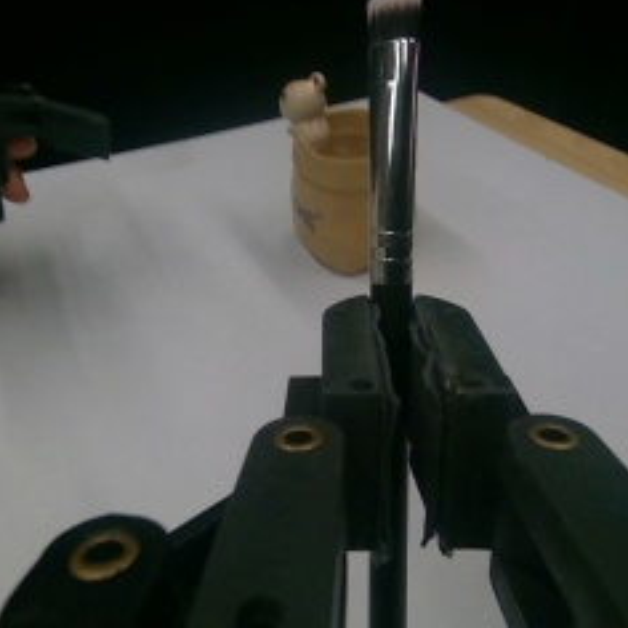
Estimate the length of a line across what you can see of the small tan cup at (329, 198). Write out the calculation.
Real span ≈ 9.5 cm
Endpoints: (329, 113), (329, 267)
Span in the image = 267 - 113 = 154 px
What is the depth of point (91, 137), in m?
0.317
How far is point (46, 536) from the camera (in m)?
0.225
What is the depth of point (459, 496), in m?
0.076
